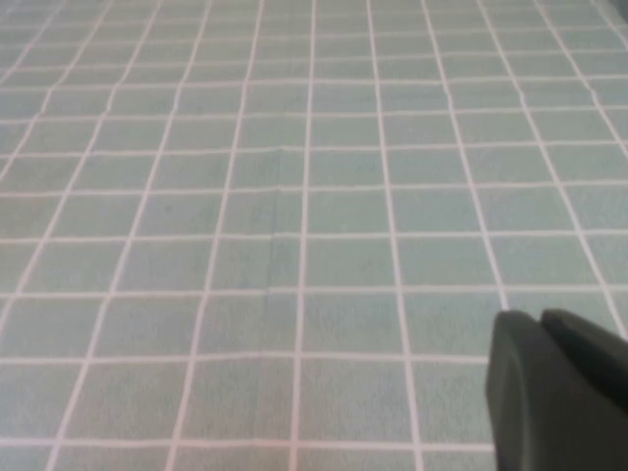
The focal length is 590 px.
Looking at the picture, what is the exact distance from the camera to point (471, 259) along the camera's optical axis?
31.8cm

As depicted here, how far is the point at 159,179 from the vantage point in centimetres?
38.3

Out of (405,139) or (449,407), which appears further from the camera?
(405,139)

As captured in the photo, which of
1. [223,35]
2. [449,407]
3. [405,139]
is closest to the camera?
[449,407]

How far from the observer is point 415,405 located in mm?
257

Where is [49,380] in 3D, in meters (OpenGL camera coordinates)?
(-0.120, -0.061, -0.275)

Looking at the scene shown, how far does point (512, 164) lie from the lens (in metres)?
0.38

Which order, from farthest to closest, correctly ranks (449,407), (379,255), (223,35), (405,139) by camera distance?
(223,35), (405,139), (379,255), (449,407)

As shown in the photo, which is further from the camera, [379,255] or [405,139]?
[405,139]

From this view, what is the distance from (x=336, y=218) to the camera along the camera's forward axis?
34.8 cm

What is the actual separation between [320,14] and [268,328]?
14.40 inches

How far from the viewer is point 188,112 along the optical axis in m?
0.44

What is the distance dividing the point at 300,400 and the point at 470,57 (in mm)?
336

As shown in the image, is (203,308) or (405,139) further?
(405,139)

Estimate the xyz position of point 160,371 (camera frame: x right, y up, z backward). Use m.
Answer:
(-0.070, -0.057, -0.276)

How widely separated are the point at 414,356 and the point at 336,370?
37 mm

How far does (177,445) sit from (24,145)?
0.888 feet

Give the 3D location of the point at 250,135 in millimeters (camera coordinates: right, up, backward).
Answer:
(-43, 78, -414)

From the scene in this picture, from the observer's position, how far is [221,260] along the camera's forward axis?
327 mm

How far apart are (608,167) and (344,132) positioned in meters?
0.17

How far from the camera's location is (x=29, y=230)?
35.3cm

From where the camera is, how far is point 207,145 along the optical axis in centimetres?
40.8
